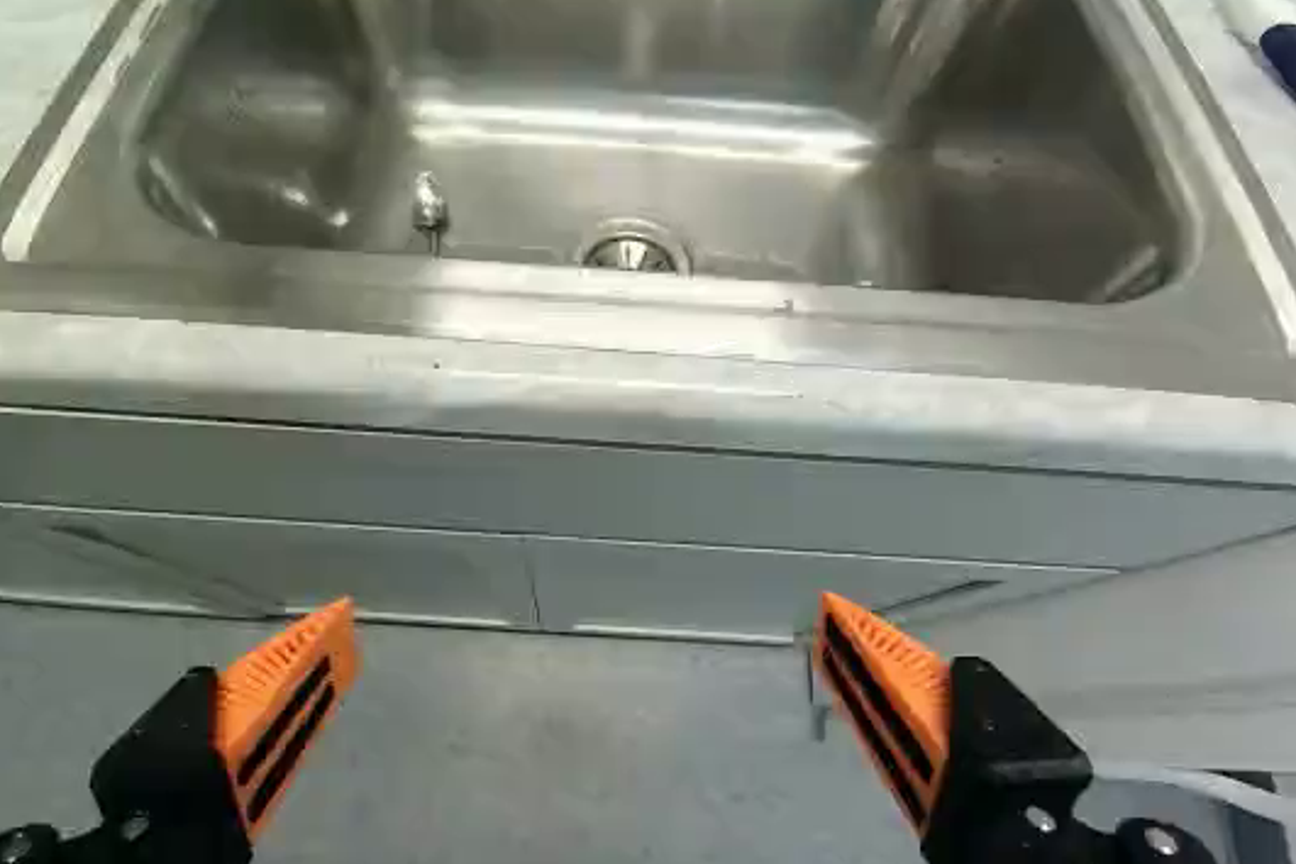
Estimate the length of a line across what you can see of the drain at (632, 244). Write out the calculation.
Physical size ≈ 9.4 cm
Edges: (585, 242), (685, 248)
Size in the image = √((685 − 585)² + (248 − 242)²) = 100 px
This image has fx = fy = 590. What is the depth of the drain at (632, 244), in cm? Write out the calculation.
Depth = focal length × physical size ÷ size in the image = 590 × 9.4 ÷ 100 = 55.5 cm
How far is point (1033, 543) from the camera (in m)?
0.371
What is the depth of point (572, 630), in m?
1.009
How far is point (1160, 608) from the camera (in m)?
0.445
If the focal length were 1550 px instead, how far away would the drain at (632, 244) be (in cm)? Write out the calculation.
Depth = focal length × physical size ÷ size in the image = 1550 × 9.4 ÷ 100 = 145.7 cm
